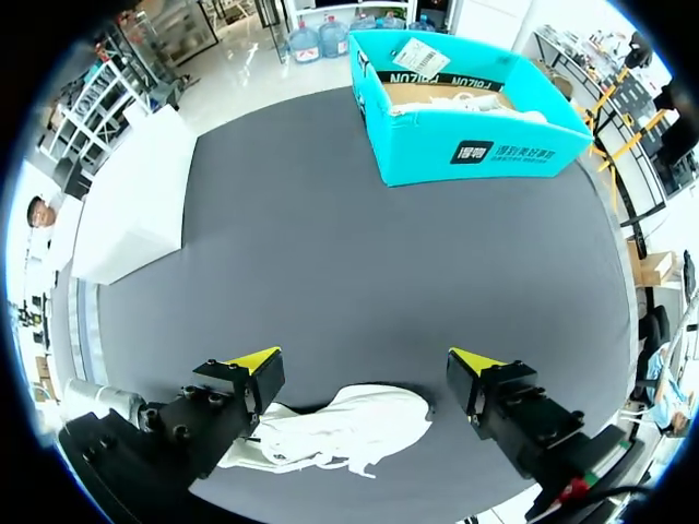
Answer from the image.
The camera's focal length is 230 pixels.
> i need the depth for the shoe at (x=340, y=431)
20 centimetres
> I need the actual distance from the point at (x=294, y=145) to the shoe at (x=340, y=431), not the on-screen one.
44 centimetres
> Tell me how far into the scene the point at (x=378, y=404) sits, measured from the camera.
23 centimetres
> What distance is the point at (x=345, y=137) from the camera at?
36 centimetres
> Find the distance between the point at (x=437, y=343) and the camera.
30 centimetres
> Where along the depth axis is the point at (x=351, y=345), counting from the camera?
30 centimetres
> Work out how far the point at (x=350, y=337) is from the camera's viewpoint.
30 centimetres
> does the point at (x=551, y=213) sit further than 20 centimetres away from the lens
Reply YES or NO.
YES
